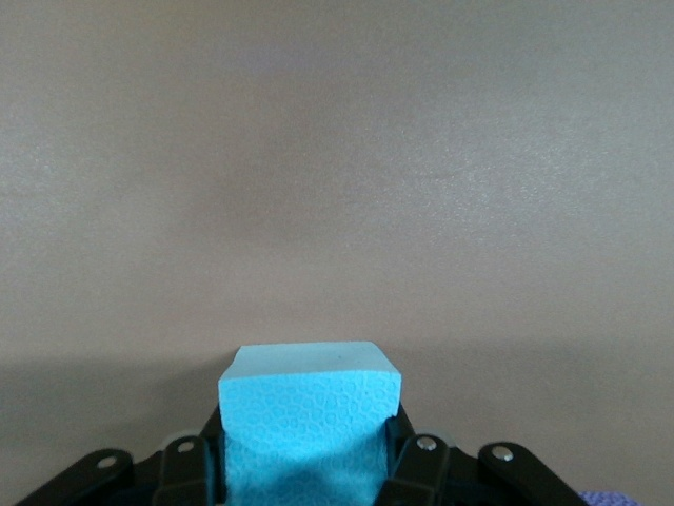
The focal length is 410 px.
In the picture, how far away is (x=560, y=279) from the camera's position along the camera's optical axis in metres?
0.20

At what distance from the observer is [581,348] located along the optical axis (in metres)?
0.20

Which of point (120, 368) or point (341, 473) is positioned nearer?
point (341, 473)

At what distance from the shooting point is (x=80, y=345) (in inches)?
7.08

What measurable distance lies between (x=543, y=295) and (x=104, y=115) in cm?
22.3

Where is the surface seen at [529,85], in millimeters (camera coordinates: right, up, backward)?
(95, 84, -202)

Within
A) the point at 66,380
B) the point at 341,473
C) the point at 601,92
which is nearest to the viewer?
the point at 341,473

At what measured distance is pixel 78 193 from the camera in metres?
0.18

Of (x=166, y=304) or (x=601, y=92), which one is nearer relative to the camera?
(x=166, y=304)

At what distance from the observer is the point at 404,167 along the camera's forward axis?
7.67 inches

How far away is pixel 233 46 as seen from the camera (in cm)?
19.0

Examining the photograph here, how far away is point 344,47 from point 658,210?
0.582 ft

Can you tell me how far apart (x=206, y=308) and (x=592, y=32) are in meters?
0.23

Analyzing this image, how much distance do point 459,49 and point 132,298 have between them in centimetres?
19.6

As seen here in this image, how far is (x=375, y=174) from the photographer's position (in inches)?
7.62

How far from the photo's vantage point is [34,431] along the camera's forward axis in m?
0.18

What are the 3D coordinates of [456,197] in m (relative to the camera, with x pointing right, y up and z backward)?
(0.056, 0.027, -0.196)

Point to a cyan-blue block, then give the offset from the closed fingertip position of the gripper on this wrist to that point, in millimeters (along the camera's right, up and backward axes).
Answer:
(308, 416), offset (1, 11, 41)
